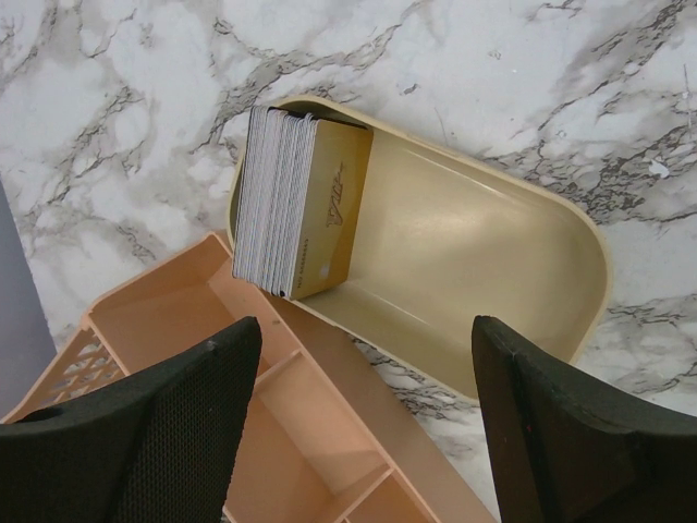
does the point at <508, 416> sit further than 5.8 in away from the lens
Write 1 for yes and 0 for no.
0
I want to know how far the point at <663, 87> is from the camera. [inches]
approximately 8 in
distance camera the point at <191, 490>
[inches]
approximately 4 in
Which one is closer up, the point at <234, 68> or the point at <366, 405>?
the point at <366, 405>
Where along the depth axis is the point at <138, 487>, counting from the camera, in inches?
approximately 3 in
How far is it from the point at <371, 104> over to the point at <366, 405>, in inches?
approximately 6 in
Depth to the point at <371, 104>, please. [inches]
approximately 10 in
